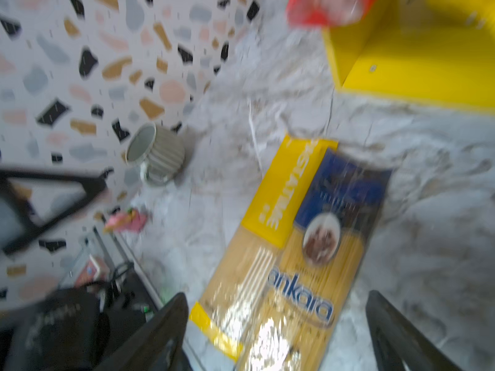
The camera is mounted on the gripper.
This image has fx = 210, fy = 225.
Which way, right or left, must a person slide the yellow PASTATIME bag at <223, 311> in this image to put it in line with the gripper? right
The striped ceramic cup doesn't move, so does the yellow PASTATIME bag at <223, 311> have to travel farther from the camera or closer to the camera to get to it? farther
The yellow PASTATIME bag at <223, 311> won't move. To reach it, does the striped ceramic cup go up or down in the image? down
Determine whether the striped ceramic cup must move left or right to become horizontally centred in the image. right
